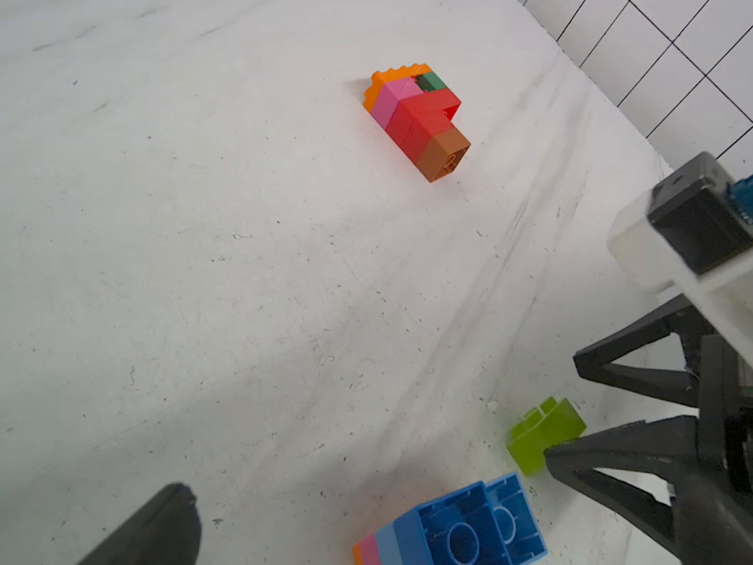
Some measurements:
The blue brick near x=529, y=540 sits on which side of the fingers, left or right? right
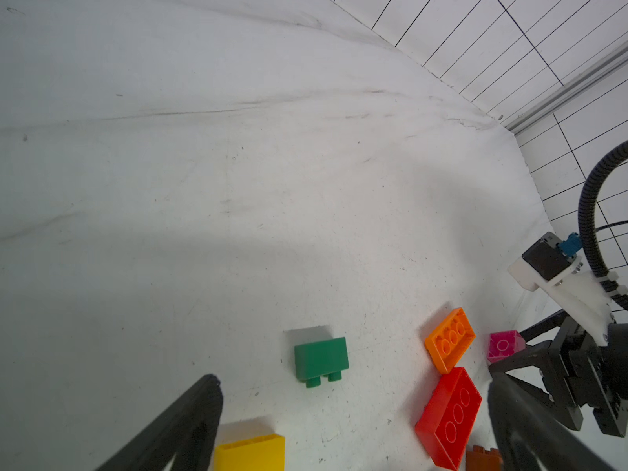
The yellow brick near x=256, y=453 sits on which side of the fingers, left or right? left
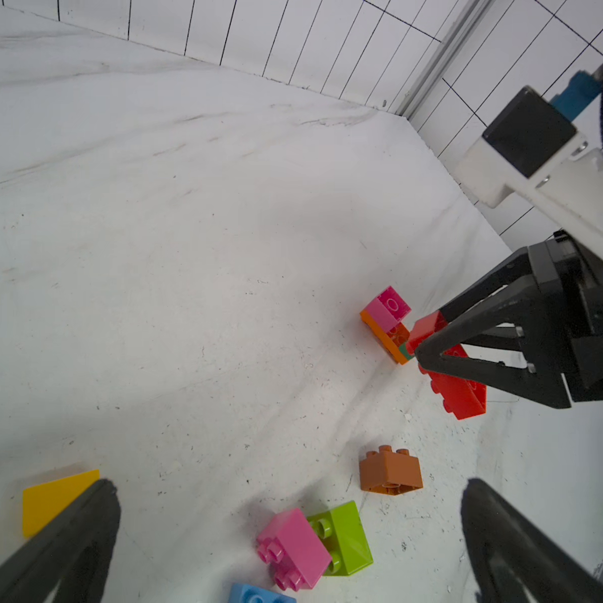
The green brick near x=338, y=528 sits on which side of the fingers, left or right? right
